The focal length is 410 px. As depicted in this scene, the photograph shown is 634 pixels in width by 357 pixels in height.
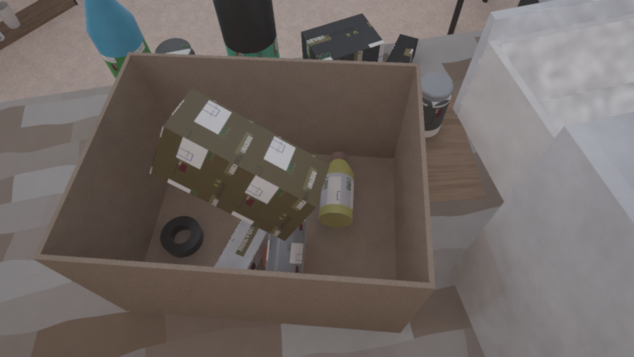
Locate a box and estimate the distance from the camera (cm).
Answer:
[238,166], 43.3 cm

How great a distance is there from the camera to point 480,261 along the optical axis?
505mm

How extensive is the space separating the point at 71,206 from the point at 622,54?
675mm

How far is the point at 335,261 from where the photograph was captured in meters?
0.625

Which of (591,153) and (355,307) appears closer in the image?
(591,153)

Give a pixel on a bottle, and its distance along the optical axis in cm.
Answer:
[337,193], 62.8 cm

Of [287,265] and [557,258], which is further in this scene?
[287,265]

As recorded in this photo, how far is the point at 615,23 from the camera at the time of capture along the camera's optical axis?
44.4 cm

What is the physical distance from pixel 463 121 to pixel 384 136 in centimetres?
16.5

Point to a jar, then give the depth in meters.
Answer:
(435, 100), 0.659 meters

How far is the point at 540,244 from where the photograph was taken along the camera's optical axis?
0.378 meters

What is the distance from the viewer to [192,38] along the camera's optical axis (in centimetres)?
199.7

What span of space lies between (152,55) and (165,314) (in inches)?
14.56

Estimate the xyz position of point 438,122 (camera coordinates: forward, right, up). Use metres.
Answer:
(0.708, 0.212, 0.098)

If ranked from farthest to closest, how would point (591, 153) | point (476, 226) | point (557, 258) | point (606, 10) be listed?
point (476, 226) → point (606, 10) → point (557, 258) → point (591, 153)

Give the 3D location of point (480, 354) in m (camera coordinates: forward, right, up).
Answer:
(0.555, 0.224, -0.241)

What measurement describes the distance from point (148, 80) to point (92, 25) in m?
0.130

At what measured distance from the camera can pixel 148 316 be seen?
0.592 metres

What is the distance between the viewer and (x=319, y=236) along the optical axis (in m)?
0.647

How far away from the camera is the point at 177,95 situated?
0.624m
